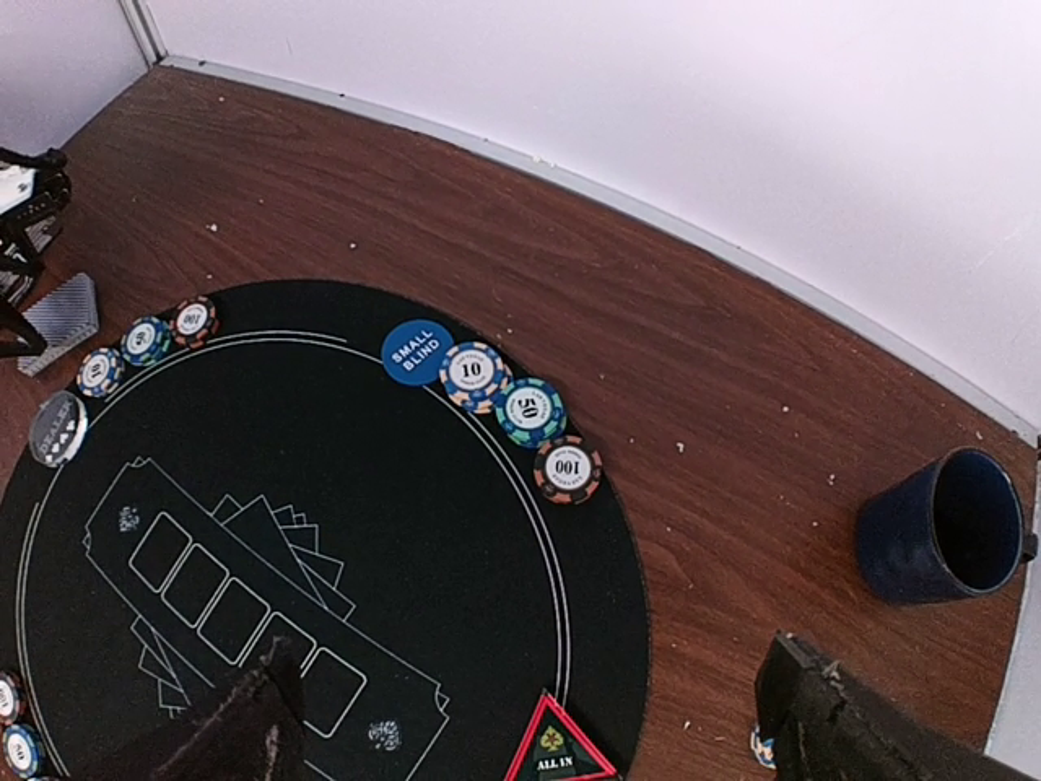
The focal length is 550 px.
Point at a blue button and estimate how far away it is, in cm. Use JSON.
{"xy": [413, 350], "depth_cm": 35.7}
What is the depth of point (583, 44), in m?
0.35
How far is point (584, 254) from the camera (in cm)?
40.5
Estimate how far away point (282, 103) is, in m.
0.48
